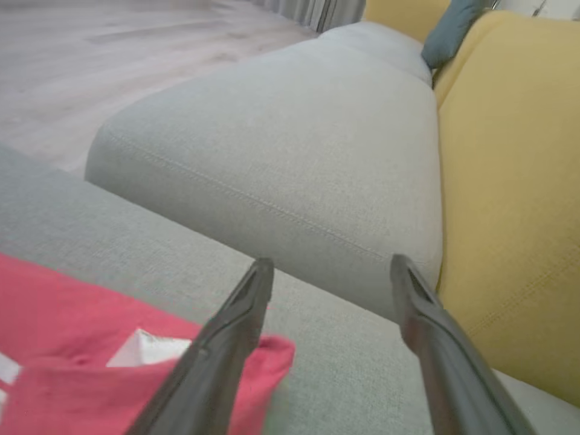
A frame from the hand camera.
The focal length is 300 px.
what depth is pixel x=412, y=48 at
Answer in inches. Roughly 65.2 inches.
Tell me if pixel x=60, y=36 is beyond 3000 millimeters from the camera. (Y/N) N.
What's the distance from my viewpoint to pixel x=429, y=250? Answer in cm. Roughly 41.5 centimeters.
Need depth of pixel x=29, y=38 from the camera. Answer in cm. Roughly 136.6 centimeters.
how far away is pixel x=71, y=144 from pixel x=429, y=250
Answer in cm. Roughly 99.5 centimeters.
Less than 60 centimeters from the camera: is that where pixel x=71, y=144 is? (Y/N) N.
